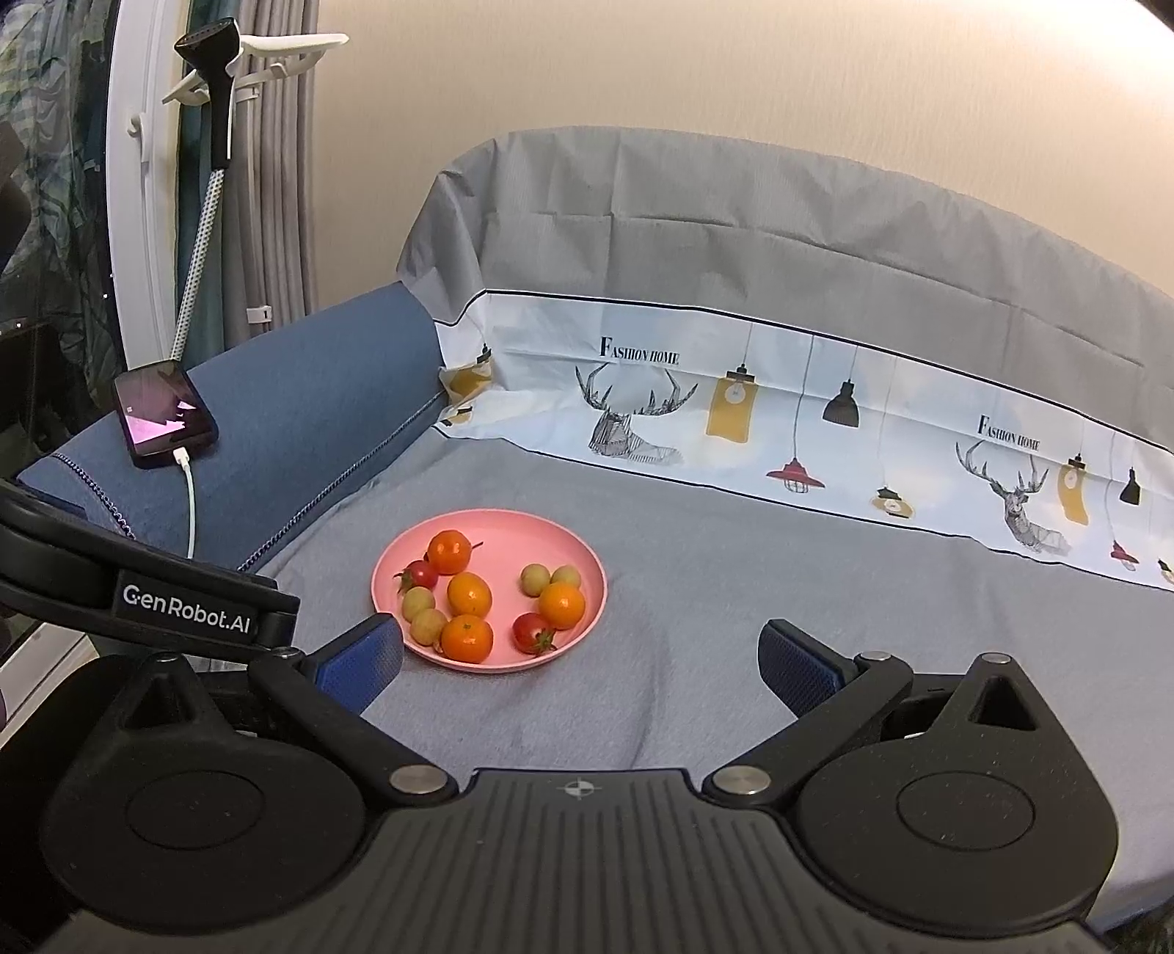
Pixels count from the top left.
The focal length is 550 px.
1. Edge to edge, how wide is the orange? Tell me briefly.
The breadth of the orange is about 4.0 centimeters.
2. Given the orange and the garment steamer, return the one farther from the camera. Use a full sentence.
Of the orange and the garment steamer, the more remote from the camera is the garment steamer.
